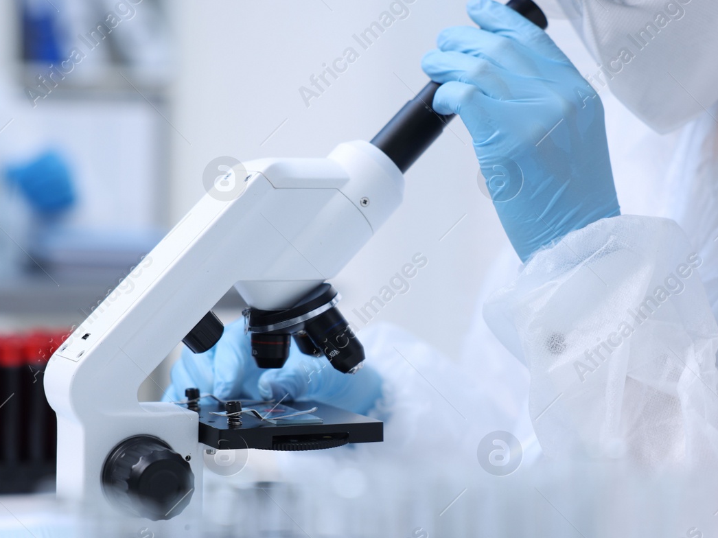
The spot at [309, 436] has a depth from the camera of 0.74 m.
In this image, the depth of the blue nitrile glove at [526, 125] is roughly 0.83 m.
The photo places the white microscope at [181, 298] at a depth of 0.73 m.
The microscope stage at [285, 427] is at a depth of 0.74 m.
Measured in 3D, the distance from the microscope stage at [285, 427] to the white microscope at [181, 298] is 0.08 m.
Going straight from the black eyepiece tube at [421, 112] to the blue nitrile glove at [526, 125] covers 0.07 m.
